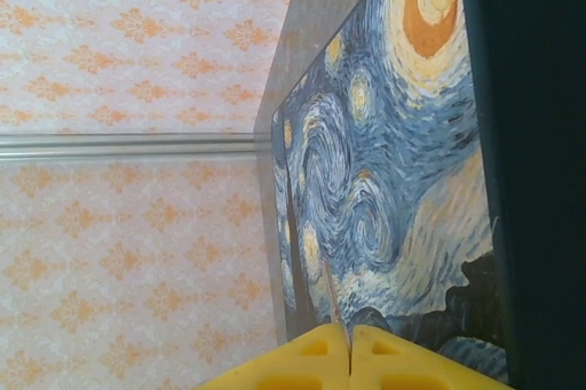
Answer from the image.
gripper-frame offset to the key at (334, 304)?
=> left: 0.3 inches, then down: 1.4 inches, then forward: 2.1 inches
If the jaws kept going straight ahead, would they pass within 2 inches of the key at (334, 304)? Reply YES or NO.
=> YES
